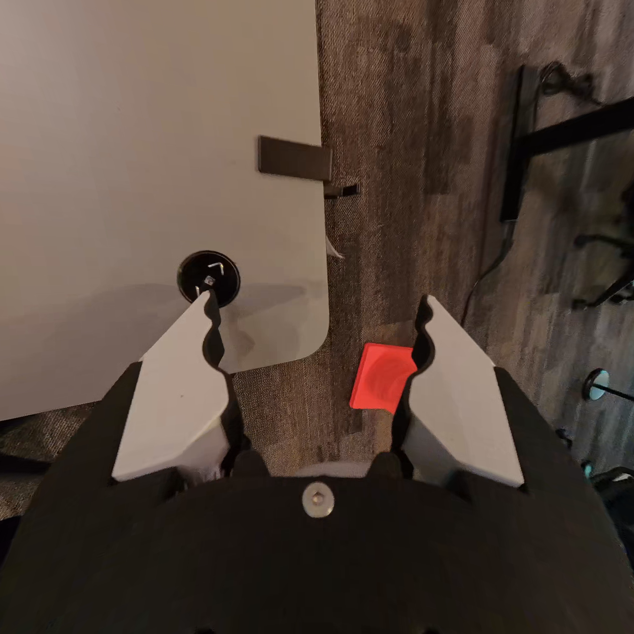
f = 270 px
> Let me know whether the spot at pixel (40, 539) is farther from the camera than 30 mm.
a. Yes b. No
a.
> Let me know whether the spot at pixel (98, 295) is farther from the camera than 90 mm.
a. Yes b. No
a.
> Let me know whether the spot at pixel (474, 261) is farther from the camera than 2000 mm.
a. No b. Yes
a.
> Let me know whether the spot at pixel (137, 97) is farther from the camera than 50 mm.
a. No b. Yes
b.
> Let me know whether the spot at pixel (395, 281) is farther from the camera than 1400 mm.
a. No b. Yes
a.
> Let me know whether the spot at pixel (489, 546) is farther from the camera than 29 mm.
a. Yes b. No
a.
